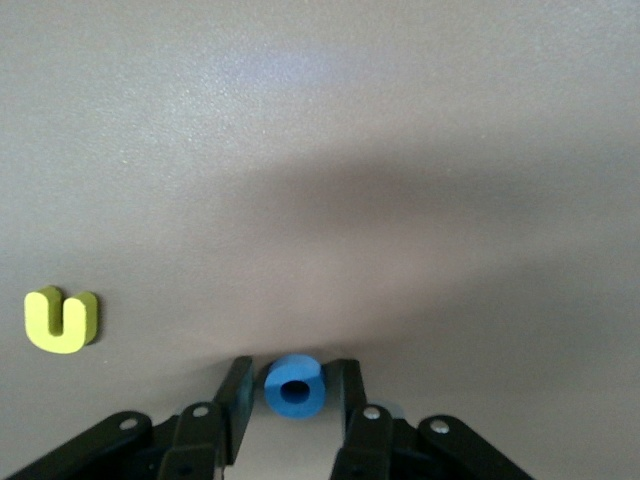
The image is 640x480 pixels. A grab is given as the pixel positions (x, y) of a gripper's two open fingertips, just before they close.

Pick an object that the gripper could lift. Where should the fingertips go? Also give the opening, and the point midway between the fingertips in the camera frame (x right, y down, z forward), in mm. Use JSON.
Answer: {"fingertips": [[11, 310], [124, 322]], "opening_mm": 45, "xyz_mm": [-101, 30, 151]}

